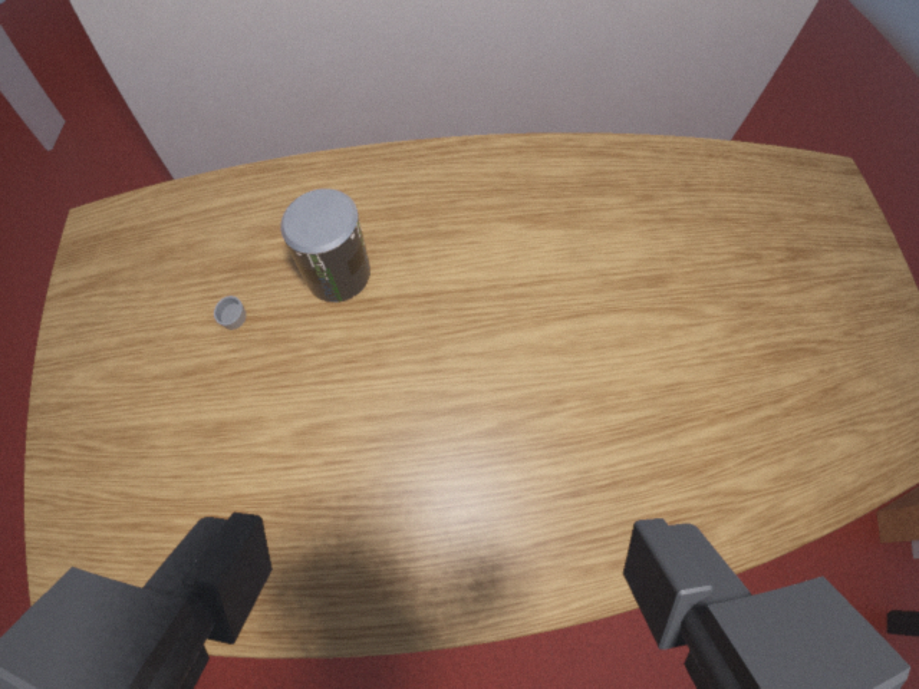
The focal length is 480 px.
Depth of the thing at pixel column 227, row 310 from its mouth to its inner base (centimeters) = 1.3
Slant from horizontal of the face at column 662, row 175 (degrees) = 0
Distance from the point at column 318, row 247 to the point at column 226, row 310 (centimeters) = 17.0
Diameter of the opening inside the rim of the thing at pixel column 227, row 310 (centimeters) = 3.0
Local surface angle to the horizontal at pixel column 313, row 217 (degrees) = 0
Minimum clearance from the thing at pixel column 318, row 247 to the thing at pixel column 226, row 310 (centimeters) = 7.5
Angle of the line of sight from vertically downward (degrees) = 21
